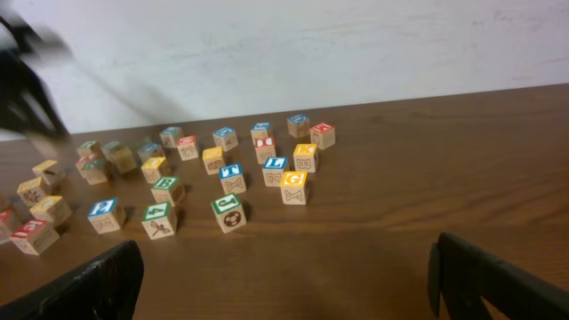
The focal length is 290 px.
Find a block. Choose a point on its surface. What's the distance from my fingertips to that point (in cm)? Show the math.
Where the fingertips would meet: pixel (281, 264), depth: about 9.5 cm
Block: pixel (228, 207), depth: about 32.8 cm
Ahead = object depth - fingertip depth = 32.8 - 9.5 = 23.3 cm
Right of the fingertips: about -6.1 cm
Down from the fingertips: about 2.1 cm
Distance = sqrt(ahead^2 + right^2 + down^2) = sqrt(23.3^2 + (-6.1)^2 + 2.1^2) = 24.2 cm
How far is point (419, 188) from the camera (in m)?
0.352
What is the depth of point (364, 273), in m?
0.266
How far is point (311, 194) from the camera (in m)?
0.373
